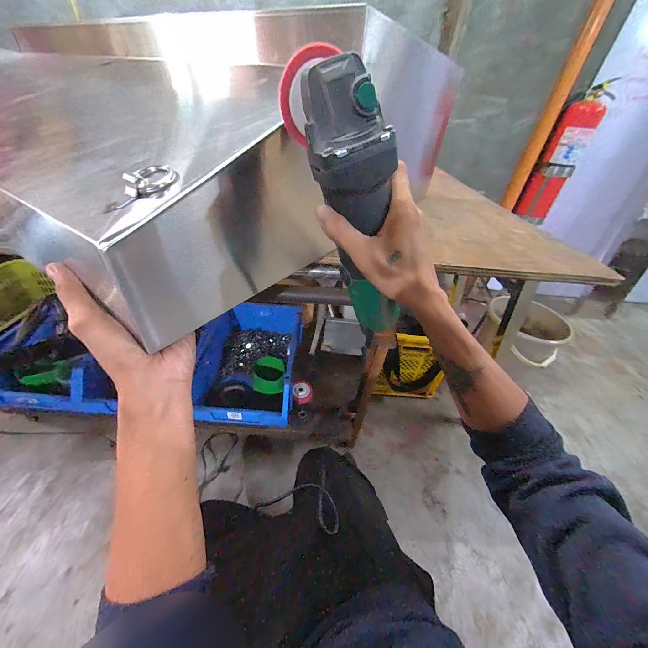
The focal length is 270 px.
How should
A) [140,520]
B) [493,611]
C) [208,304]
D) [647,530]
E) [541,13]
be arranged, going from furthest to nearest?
[541,13] > [647,530] > [493,611] > [208,304] > [140,520]

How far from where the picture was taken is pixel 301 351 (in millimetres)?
1088

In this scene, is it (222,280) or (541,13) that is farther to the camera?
(541,13)

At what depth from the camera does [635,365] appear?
136.1 centimetres

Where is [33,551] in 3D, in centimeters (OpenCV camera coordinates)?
(-73.6, 57.7, 69.4)

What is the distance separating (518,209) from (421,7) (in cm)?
98.1

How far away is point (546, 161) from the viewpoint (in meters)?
1.328

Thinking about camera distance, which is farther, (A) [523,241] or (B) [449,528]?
(B) [449,528]

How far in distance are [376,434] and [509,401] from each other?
0.779 meters

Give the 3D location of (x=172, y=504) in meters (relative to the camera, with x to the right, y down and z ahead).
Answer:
(-0.130, 0.155, 0.235)

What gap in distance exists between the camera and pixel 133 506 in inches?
8.58

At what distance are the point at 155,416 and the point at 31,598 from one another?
34.94 inches

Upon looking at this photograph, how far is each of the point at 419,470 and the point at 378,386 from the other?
310mm

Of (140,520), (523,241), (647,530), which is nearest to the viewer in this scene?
(140,520)

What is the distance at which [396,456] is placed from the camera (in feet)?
3.195

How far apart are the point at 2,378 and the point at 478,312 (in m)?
1.876

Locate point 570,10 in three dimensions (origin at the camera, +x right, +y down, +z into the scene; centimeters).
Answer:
(89.3, -113.7, 99.2)

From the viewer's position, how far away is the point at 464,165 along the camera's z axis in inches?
52.05

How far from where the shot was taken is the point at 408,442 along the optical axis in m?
0.995

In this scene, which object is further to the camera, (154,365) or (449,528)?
(449,528)

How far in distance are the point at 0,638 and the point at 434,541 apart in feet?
3.408

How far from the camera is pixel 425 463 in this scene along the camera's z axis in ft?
3.111

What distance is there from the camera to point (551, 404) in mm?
1145
